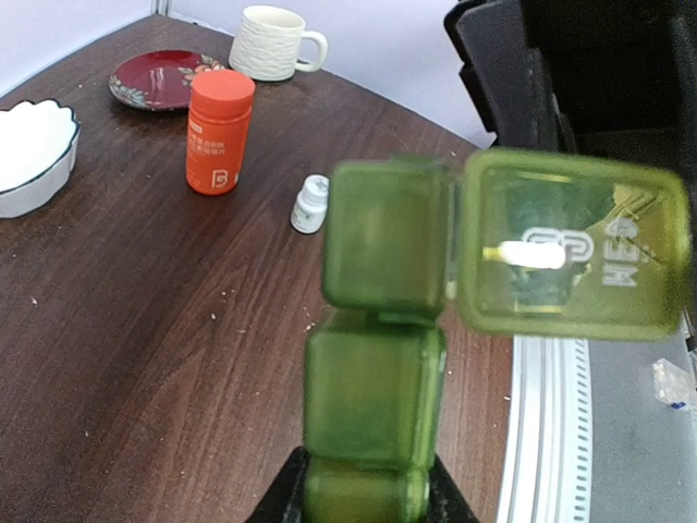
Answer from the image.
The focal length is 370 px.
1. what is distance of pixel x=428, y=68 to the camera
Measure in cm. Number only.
53.5
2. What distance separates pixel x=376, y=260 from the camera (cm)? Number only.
6.2
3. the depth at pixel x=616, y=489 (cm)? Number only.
29.6
